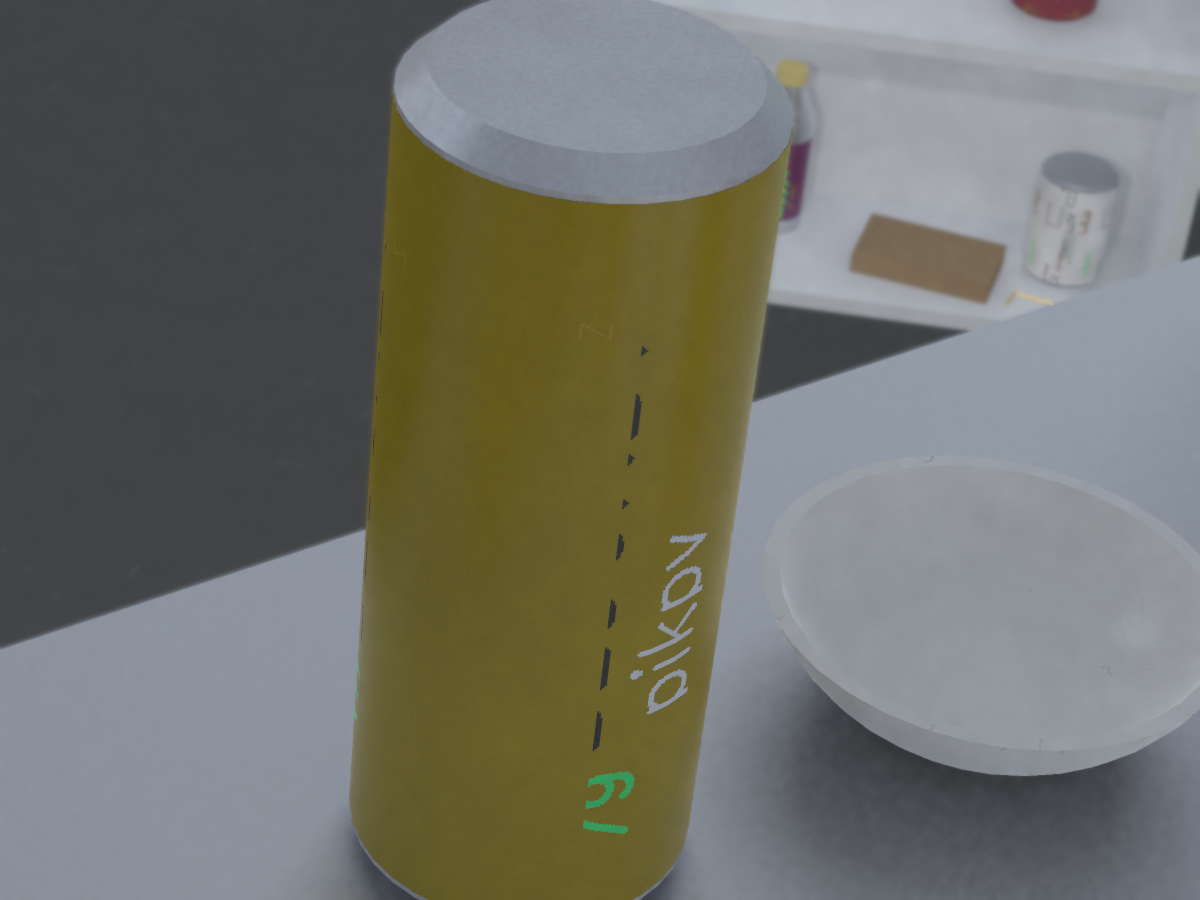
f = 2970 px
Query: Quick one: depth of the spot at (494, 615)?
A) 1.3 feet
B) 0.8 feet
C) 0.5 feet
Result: A) 1.3 feet
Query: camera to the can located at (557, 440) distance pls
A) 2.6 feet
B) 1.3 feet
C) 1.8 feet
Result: B) 1.3 feet
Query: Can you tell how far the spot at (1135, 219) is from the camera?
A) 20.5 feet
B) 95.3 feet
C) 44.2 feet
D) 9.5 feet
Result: D) 9.5 feet
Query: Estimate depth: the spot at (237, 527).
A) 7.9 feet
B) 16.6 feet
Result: A) 7.9 feet
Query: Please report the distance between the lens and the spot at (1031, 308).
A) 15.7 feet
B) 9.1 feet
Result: B) 9.1 feet
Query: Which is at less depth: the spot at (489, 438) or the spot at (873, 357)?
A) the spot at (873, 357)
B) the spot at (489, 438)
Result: B) the spot at (489, 438)
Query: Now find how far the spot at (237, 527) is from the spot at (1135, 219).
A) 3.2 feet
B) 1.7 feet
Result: A) 3.2 feet
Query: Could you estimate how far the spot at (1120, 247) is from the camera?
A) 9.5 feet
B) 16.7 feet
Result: A) 9.5 feet
